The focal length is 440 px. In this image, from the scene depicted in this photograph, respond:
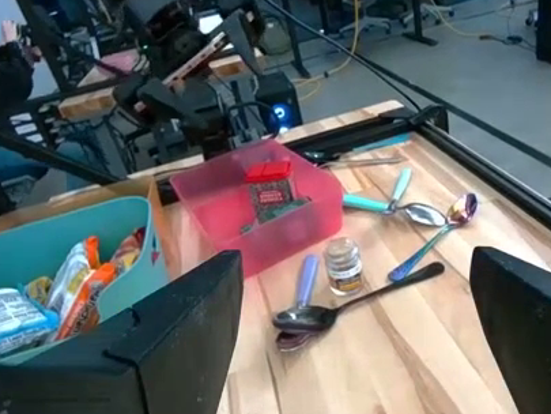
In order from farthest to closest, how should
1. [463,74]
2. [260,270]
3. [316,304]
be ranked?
[463,74]
[260,270]
[316,304]

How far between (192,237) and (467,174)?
42.7cm

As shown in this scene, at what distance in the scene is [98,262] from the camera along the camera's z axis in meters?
0.538

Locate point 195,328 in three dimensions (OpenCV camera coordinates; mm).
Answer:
(-14, 21, 80)

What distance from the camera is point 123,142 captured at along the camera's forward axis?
180.3 centimetres

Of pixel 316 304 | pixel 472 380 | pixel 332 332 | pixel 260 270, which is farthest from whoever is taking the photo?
pixel 260 270

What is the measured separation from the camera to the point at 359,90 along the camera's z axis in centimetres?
361.8

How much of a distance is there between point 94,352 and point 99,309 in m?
0.393

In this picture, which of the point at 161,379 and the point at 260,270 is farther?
the point at 260,270

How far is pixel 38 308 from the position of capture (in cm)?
49.3

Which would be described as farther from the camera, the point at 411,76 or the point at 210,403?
the point at 411,76

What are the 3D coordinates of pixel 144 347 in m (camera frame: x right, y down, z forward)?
(-0.018, 0.020, 0.065)

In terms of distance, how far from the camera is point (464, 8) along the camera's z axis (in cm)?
496.6

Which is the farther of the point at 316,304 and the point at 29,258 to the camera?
the point at 29,258

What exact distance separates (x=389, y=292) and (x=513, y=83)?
320.3 cm

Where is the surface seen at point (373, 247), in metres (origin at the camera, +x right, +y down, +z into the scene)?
(0.126, 0.051, 0.558)

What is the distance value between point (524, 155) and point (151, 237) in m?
2.276

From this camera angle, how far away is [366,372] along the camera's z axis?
0.406m

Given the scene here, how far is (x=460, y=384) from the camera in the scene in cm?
36.9

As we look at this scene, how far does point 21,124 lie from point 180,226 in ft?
4.422

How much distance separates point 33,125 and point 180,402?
1945 mm

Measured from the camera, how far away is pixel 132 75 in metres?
0.486

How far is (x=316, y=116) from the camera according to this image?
3355 millimetres
